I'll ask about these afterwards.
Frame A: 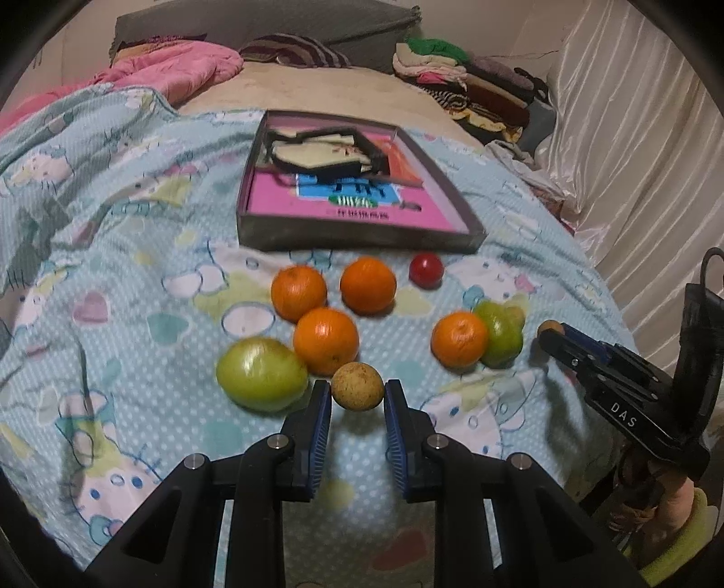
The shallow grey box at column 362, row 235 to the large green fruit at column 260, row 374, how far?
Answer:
136 mm.
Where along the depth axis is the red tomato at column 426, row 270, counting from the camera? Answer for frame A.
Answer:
217 mm.
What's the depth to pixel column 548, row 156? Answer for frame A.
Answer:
1217 mm.
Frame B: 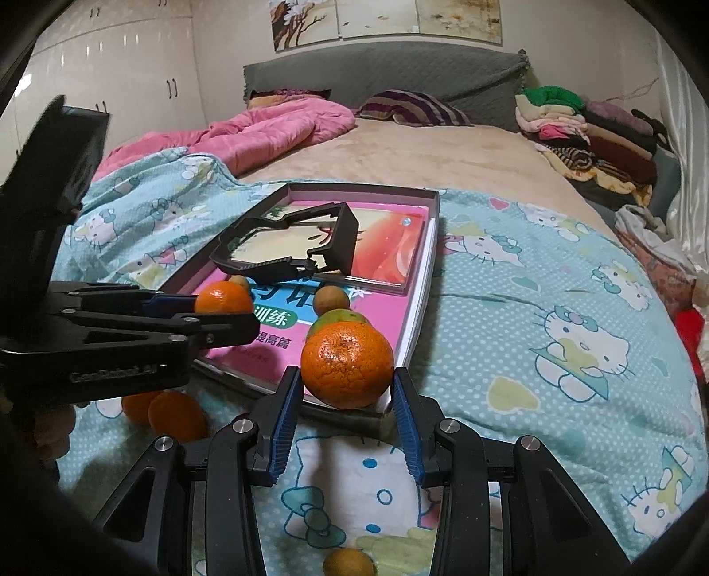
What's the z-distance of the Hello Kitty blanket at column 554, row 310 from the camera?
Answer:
191 mm.
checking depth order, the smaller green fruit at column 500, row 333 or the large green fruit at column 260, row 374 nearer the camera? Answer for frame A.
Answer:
The large green fruit.
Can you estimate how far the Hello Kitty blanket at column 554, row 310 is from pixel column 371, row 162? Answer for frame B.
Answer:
505 mm.
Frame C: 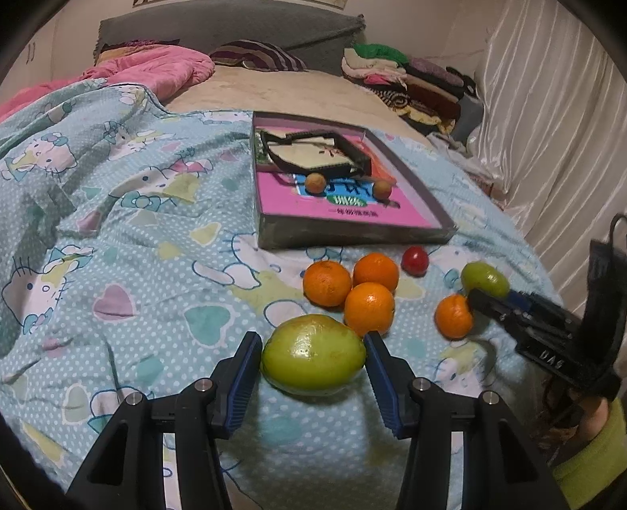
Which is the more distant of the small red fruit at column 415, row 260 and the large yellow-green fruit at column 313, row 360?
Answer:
The small red fruit.
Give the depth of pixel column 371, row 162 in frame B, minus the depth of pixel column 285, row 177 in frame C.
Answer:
269 mm.
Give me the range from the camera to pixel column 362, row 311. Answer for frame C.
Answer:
152 mm.
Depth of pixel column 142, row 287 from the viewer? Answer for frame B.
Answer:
260 mm.
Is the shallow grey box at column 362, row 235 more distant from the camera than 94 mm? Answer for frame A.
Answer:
Yes.
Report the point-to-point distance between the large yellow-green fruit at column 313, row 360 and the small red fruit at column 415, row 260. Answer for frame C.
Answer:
163 mm.
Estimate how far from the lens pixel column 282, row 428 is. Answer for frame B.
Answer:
78 mm.
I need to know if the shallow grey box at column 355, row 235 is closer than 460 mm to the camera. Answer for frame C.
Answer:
Yes.
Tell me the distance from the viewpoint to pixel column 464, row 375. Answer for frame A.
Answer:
192 mm.
